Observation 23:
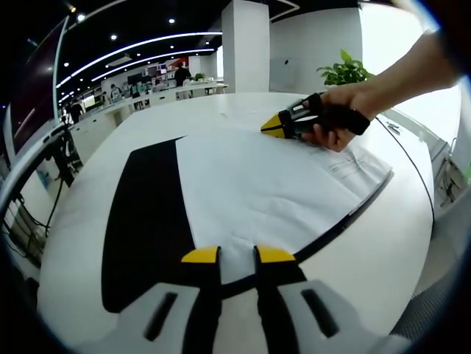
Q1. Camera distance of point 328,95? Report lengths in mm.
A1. 200 mm

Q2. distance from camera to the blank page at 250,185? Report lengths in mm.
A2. 186 mm

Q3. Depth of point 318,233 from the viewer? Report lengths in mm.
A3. 127 mm

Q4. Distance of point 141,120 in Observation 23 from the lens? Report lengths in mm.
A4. 539 mm

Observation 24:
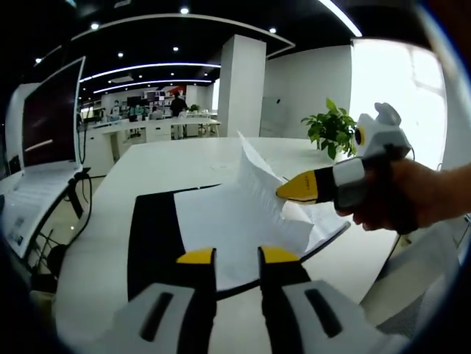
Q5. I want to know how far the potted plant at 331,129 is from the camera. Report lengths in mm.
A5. 763 mm

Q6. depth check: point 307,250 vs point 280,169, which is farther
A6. Point 280,169

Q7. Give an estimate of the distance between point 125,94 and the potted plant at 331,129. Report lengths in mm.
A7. 7432 mm

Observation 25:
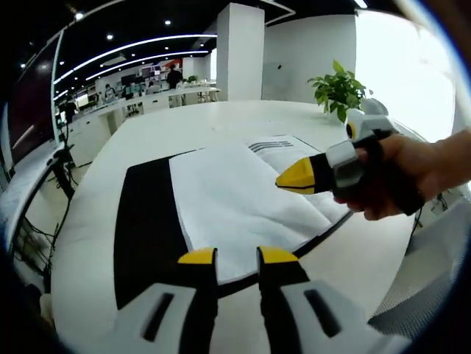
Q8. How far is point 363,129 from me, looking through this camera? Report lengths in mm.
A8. 135 mm

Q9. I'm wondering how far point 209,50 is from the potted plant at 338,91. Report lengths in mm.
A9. 6862 mm

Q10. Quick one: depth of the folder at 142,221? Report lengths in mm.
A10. 195 mm

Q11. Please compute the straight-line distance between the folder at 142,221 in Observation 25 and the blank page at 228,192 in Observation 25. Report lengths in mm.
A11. 145 mm

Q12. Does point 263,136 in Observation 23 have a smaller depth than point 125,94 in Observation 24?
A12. Yes

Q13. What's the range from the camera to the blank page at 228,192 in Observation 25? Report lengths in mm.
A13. 249 mm

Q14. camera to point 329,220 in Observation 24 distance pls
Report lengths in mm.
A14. 308 mm

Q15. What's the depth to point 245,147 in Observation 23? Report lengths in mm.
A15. 263 mm

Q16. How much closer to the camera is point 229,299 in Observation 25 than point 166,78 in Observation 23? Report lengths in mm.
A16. 3458 mm

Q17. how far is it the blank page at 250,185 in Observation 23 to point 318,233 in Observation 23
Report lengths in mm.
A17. 96 mm

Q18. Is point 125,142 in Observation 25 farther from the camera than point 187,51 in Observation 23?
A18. No

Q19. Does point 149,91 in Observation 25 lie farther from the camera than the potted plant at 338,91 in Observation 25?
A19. Yes

